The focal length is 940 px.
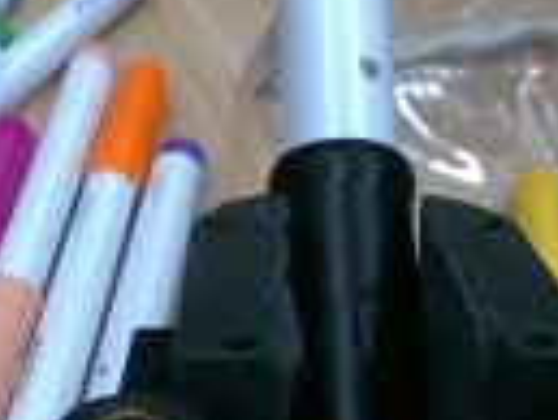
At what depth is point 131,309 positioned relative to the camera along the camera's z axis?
0.240 metres

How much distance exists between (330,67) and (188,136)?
5.85 inches

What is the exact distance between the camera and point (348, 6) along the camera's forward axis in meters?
0.137

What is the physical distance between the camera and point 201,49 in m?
0.315

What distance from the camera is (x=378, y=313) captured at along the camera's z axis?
0.345 ft

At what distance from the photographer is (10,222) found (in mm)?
249

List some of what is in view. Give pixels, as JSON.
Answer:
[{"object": "yellow marker", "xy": [542, 218]}]

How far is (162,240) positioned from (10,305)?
0.143ft

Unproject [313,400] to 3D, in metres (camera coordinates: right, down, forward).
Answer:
(0.004, 0.020, 0.100)

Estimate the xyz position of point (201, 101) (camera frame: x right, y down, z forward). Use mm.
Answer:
(-25, -35, 302)

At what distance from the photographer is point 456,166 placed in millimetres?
306

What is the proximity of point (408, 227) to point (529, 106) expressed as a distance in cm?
22.2

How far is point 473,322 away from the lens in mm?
84

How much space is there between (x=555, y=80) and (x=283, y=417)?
282 mm

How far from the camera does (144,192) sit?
267 millimetres
